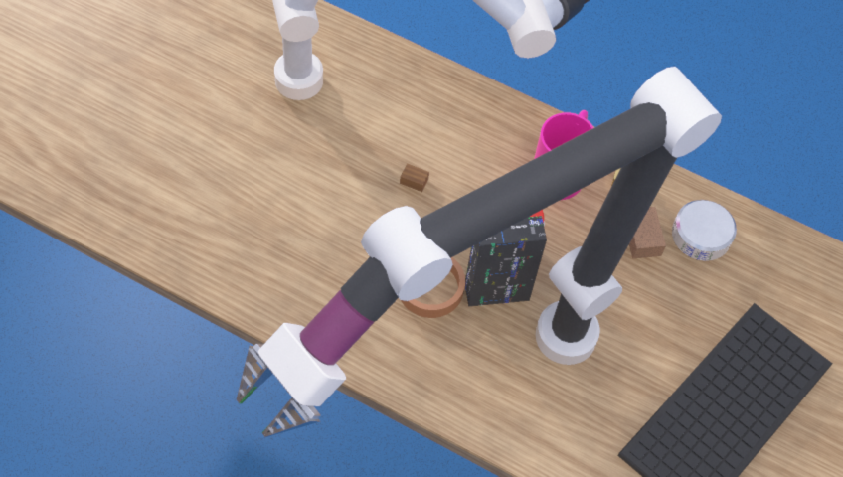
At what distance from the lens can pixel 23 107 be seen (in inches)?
71.33

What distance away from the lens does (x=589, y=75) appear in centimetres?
309.4

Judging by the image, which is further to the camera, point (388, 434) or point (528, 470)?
point (388, 434)

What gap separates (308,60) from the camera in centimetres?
179.4

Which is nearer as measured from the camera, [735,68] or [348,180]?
[348,180]

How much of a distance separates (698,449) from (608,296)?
245mm

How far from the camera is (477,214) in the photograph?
3.936ft

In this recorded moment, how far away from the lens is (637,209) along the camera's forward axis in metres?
1.366

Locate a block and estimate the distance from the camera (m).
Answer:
(415, 177), 1.765 m

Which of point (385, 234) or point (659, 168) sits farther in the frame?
point (659, 168)

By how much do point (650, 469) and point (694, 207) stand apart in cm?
39.2

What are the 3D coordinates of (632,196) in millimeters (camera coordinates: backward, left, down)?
(-1350, -230, -46)

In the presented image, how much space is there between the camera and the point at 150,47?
1.879m

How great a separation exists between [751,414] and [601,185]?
0.394m

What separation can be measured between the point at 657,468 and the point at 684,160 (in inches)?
60.09

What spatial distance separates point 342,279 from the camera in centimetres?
169.9

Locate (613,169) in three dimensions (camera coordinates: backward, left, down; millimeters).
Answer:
(-1240, -192, -69)

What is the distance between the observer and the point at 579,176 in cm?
122.3
